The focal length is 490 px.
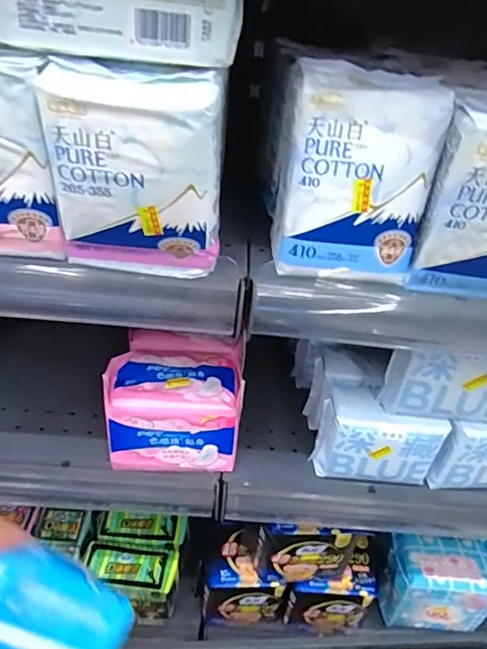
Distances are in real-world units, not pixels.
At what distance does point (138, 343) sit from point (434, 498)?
344 millimetres

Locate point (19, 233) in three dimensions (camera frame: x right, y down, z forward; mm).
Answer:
(-150, -61, 325)

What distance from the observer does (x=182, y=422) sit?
44.9 centimetres

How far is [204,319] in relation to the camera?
0.354 m

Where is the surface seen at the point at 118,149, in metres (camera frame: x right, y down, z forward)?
(-0.070, -0.098, 0.272)

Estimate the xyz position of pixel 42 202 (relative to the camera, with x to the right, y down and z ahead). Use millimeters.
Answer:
(-130, -79, 313)

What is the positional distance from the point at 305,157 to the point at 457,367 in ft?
0.740

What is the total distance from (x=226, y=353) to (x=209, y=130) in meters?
0.275

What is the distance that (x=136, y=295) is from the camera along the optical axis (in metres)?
0.348

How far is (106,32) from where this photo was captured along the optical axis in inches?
10.52

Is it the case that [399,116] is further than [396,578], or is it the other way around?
[396,578]

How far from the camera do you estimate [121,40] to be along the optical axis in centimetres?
27.0

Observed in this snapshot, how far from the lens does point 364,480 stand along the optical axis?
489 millimetres

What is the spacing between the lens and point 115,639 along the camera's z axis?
33.6 centimetres

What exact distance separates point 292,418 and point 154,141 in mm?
375

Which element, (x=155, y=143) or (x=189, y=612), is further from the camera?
(x=189, y=612)

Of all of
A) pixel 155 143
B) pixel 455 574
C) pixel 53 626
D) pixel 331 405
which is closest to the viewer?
pixel 155 143

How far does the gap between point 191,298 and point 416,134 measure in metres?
0.181

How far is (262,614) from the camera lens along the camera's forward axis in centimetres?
65.6

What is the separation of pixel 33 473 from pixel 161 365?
0.544 feet

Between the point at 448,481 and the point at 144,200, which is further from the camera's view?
the point at 448,481

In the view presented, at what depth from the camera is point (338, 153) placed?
302mm

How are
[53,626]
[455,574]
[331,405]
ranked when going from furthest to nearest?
[455,574] > [331,405] > [53,626]
